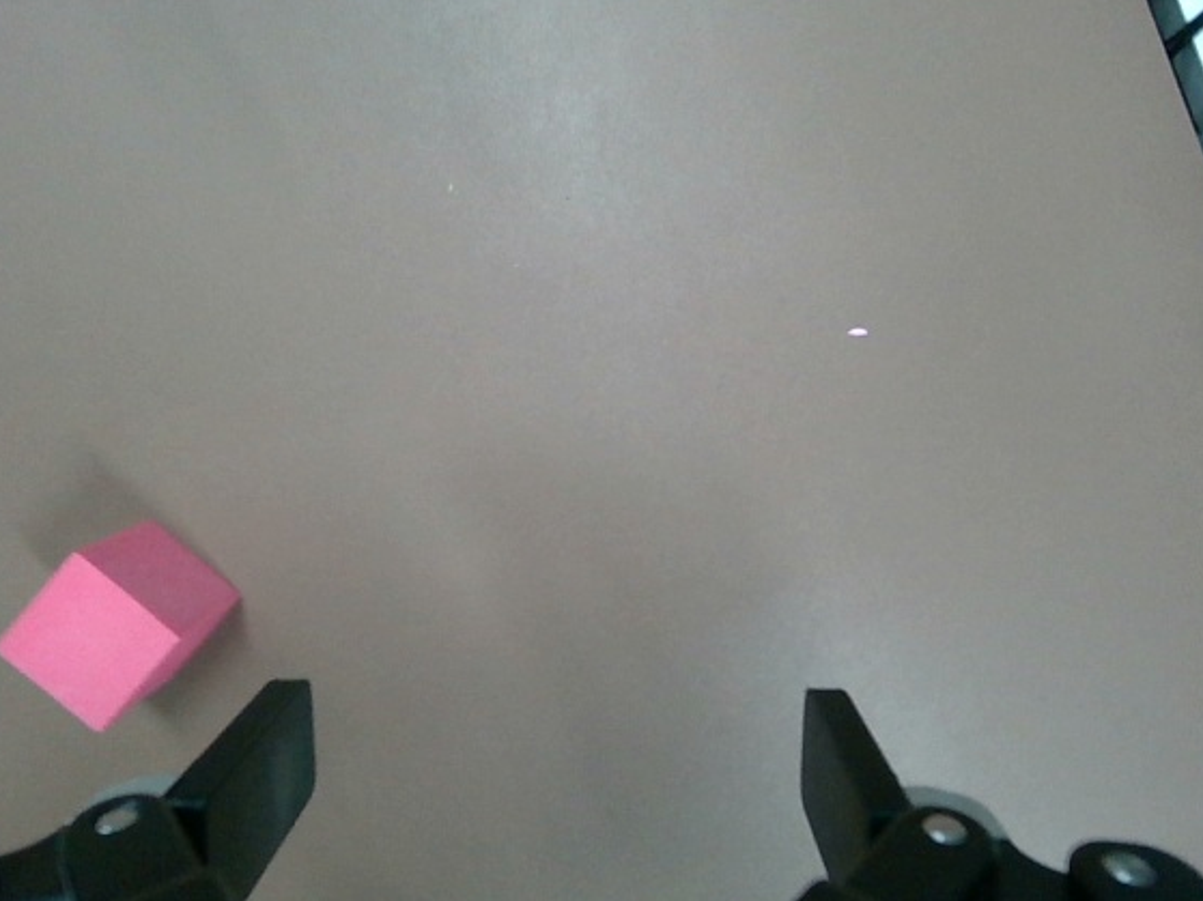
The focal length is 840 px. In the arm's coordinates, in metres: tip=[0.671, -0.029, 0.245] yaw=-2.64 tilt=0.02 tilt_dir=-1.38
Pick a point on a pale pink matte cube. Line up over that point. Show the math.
Pale pink matte cube: pixel (128, 609)
Going straight down, the gripper lands at: (589, 505)
Gap right in the image ≈ -0.199 m
Gap up in the image ≈ -0.031 m
Image right, in the arm's axes = (cos(yaw), sin(yaw)) = (cos(-2.64), sin(-2.64)) = (-0.877, -0.481)
Image up, in the arm's axes = (-sin(yaw), cos(yaw)) = (0.481, -0.877)
Move = gap right × image right + gap up × image up = -0.199 × (-0.877, -0.481) + (-0.031) × (0.481, -0.877) = (0.160, 0.123) m
New position = tip + move = (0.671, -0.029) + (0.160, 0.123) = (0.831, 0.094) m
Length of the move = √(0.160² + 0.123²) = 0.202 m
Lined up before moving (within 0.02 m)? 0.202 ≥ 0.02, so no
